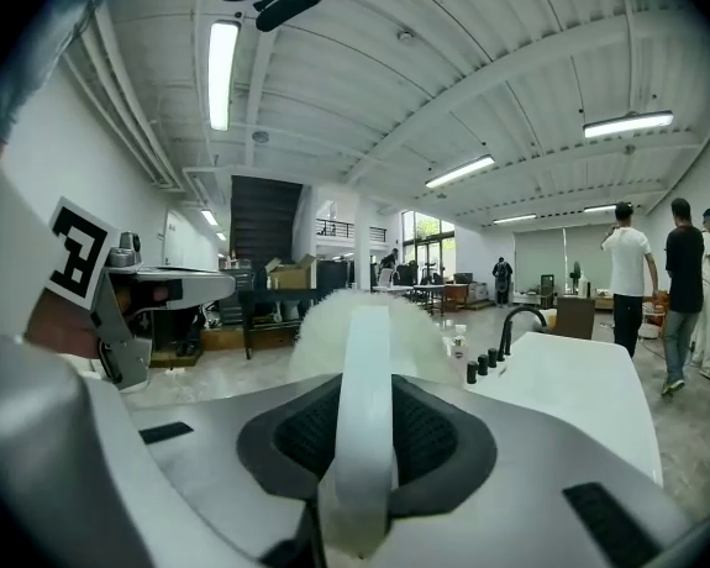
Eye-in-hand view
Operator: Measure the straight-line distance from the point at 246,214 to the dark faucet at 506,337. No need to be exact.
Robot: 4.4 m
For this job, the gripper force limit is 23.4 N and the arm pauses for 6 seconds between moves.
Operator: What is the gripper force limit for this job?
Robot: 23.4 N
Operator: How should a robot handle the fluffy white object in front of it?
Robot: Grip it gently and avoid pulling on or snagging its soft fibres.
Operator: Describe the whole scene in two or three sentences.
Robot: This is a large indoor workspace with a white ribbed ceiling and long bright lights. Several people stand or walk on the right, and there are tables, boxes and equipment further back. Close to the camera are a grey and black gripper, a fluffy white object and a white tub-like basin.
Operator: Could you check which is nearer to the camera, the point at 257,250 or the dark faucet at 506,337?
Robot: the dark faucet at 506,337
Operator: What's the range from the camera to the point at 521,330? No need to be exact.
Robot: 2.7 m
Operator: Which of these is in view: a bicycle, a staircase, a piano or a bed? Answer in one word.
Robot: Staircase
